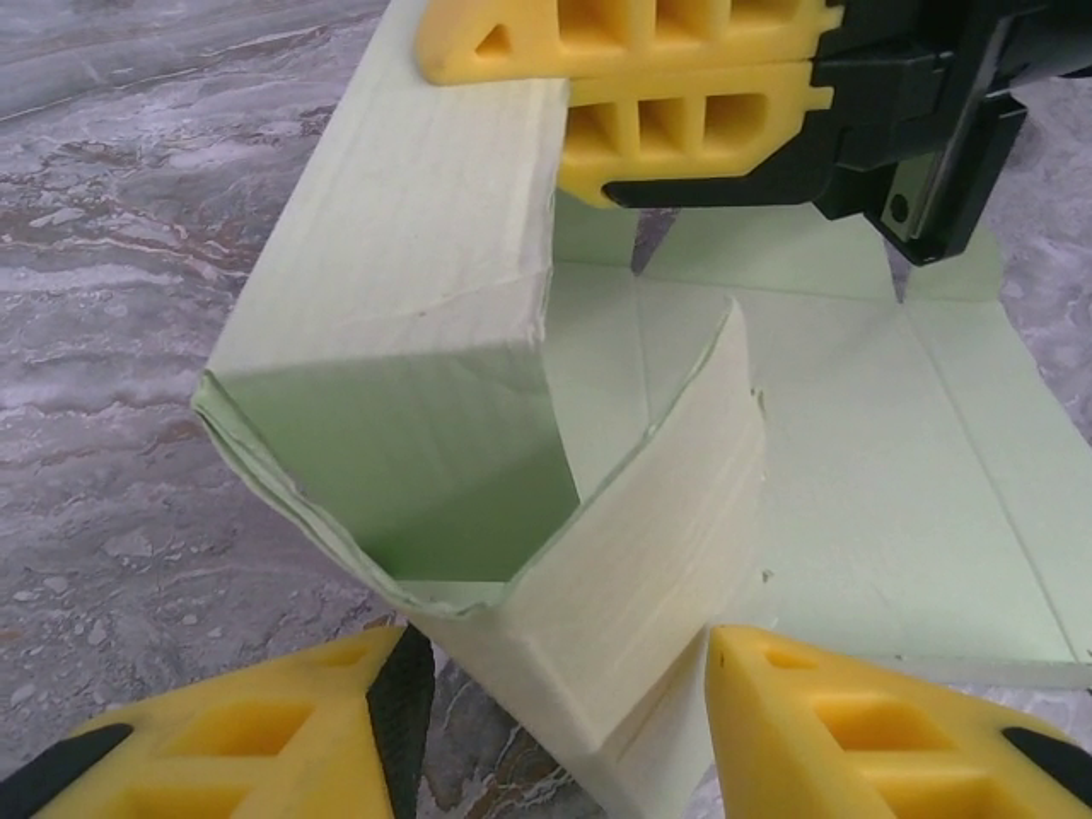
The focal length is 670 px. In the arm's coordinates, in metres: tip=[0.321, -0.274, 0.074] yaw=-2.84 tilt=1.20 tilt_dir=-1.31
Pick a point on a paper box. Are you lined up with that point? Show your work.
Paper box: at (393, 325)
Where the gripper would land, going straight down: (563, 662)
Offset right in the picture ≈ -0.024 m
Offset up in the picture ≈ 0.018 m
Picture right, in the arm's axes = (cos(yaw), sin(yaw)) = (cos(-2.84), sin(-2.84)) = (-0.955, -0.297)
Picture up, in the arm's axes = (-sin(yaw), cos(yaw)) = (0.297, -0.955)
Move = offset right × picture right + offset up × picture up = -0.024 × (-0.955, -0.297) + 0.018 × (0.297, -0.955) = (0.028, -0.010) m
Target = tip + move = (0.321, -0.274) + (0.028, -0.010) = (0.349, -0.284) m
Distance to move = √(0.028² + (-0.010)²) = 0.030 m
Lined up (within 0.02 m)? 0.030 ≥ 0.02, so no
